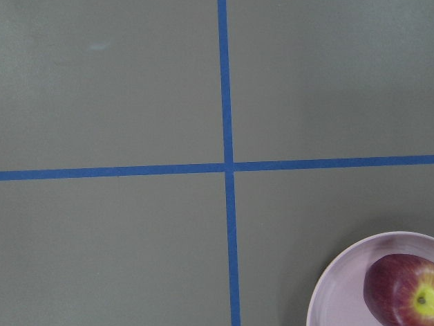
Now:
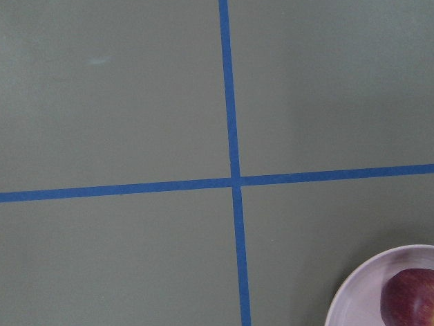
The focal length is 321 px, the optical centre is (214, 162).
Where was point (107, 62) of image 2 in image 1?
[107, 48]
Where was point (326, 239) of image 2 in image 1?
[314, 225]
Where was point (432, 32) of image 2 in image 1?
[425, 27]
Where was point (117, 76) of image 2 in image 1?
[117, 61]
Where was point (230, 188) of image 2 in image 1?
[223, 173]
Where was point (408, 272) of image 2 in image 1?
[391, 257]
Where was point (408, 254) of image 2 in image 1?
[392, 240]
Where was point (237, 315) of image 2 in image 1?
[226, 295]
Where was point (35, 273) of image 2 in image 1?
[34, 249]
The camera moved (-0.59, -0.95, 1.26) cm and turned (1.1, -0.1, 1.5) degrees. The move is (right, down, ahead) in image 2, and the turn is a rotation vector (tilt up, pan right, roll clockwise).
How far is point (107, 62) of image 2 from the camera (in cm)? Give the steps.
Match in image 1: (107, 48)
Lens distortion: small
Without the rotation = (107, 48) rotated by (-1.1, 0.1, -1.5) degrees = (105, 58)
Shift in y = 58 − 62 = -4 px, too small to triangulate
Depth ≈ 35.8 cm
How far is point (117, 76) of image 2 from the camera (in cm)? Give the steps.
Match in image 1: (117, 61)
Lens distortion: small
Without the rotation = (117, 61) rotated by (-1.1, 0.1, -1.5) degrees = (116, 70)
Shift in y = 70 − 76 = -6 px, too small to triangulate
Depth ≈ 35.7 cm
